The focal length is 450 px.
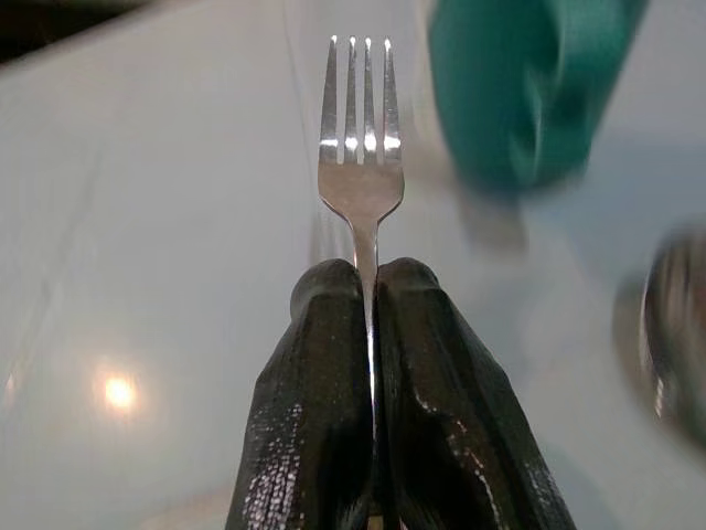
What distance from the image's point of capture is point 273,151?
0.725 feet

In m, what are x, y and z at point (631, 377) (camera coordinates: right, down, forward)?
(0.076, 0.033, 0.120)

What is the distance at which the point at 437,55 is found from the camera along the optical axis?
13.6 cm

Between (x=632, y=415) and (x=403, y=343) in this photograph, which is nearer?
(x=403, y=343)

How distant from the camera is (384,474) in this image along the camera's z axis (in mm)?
69

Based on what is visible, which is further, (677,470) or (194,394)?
(194,394)

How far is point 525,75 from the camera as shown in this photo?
0.124 m

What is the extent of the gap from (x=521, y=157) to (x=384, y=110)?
45 millimetres

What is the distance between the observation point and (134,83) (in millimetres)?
303

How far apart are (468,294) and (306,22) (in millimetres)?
301

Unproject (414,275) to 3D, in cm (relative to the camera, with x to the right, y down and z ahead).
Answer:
(1.2, 0.3, 8.3)

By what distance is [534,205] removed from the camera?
0.568 feet

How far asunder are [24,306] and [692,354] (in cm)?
21.9

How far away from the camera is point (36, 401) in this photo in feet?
0.453

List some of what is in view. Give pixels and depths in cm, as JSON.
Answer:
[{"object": "silver fork", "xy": [361, 190], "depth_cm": 11.7}]

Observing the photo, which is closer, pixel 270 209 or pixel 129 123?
pixel 270 209

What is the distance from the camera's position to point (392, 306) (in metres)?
0.074

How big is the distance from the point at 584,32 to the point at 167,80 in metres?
0.276
